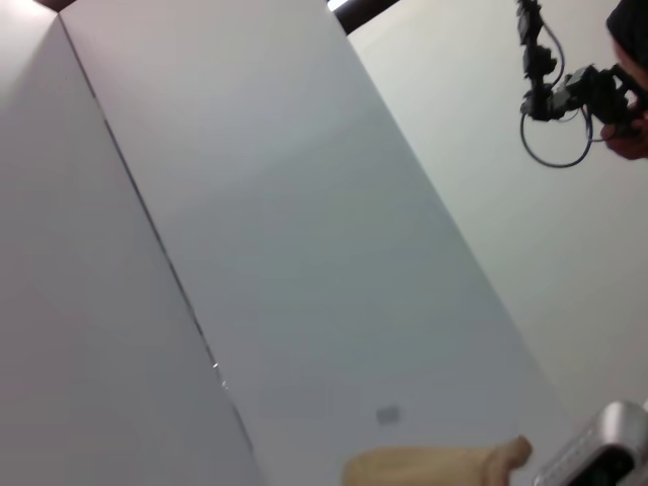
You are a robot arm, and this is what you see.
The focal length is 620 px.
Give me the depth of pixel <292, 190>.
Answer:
894 millimetres
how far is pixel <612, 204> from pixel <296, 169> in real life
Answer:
1112 millimetres
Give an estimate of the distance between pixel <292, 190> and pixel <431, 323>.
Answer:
273 millimetres
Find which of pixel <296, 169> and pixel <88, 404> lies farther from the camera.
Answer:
pixel <296, 169>
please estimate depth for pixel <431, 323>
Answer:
829 millimetres
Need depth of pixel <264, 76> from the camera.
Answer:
915 millimetres
